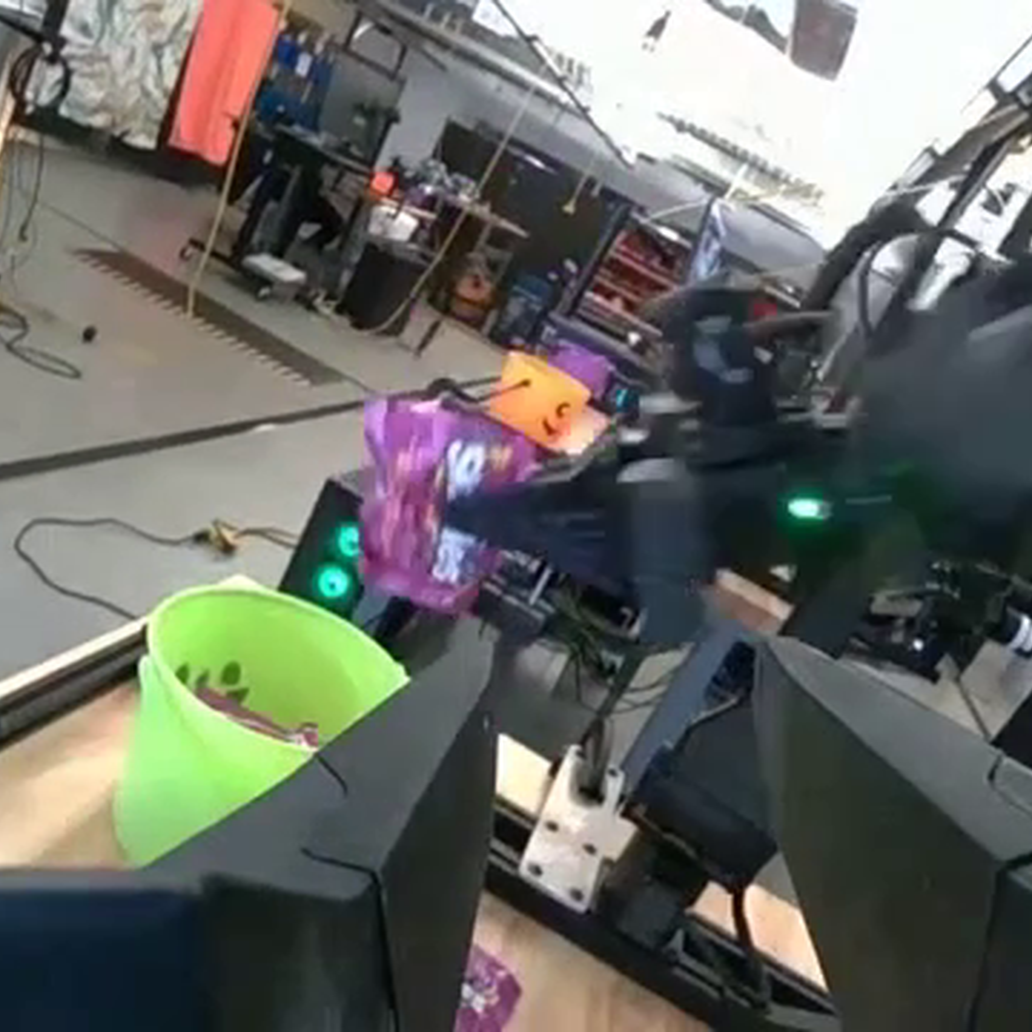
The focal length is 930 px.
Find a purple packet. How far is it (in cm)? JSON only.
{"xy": [448, 454], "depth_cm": 36.7}
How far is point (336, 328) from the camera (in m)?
6.079
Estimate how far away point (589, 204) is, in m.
5.561
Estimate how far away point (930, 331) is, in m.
0.285
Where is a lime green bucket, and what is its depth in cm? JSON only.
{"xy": [239, 640], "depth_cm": 55.2}
